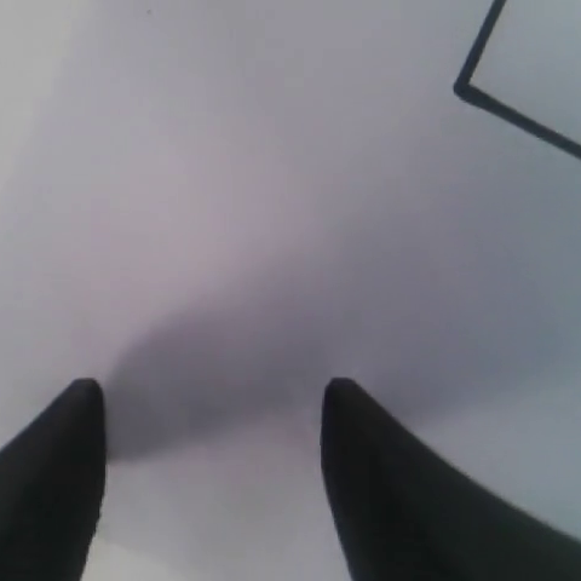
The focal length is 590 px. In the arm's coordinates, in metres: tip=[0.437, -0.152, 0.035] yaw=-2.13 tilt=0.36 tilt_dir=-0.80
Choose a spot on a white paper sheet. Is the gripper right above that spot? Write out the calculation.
White paper sheet: at (259, 205)
Going straight down, the gripper lands at: (209, 412)
Offset right in the picture ≈ 0.011 m
Offset up in the picture ≈ 0.045 m
Picture right, in the arm's axes = (cos(yaw), sin(yaw)) = (cos(-2.13), sin(-2.13)) = (-0.531, -0.848)
Picture up, in the arm's axes = (-sin(yaw), cos(yaw)) = (0.848, -0.531)
Move = offset right × picture right + offset up × picture up = 0.011 × (-0.531, -0.848) + 0.045 × (0.848, -0.531) = (0.032, -0.033) m
New position = tip + move = (0.437, -0.152) + (0.032, -0.033) = (0.469, -0.185) m
Length of the move = √(0.032² + (-0.033)²) = 0.046 m
Lined up (within 0.02 m)? 0.046 ≥ 0.02, so no
